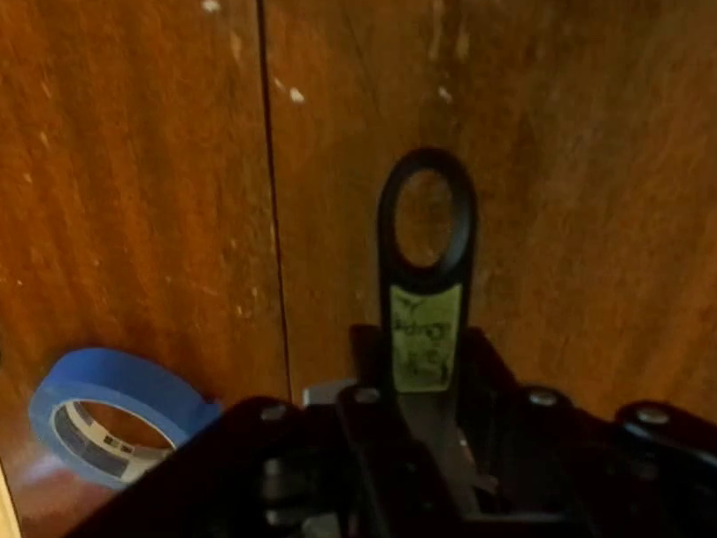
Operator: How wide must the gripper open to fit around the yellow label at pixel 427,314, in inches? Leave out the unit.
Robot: 0.6
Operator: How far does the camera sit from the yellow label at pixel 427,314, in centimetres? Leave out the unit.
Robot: 15.2
